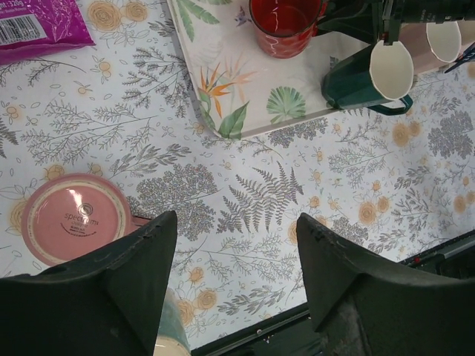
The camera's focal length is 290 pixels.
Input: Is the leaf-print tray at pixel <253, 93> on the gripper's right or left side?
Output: right
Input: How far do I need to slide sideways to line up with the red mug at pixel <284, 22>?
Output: 66 mm right
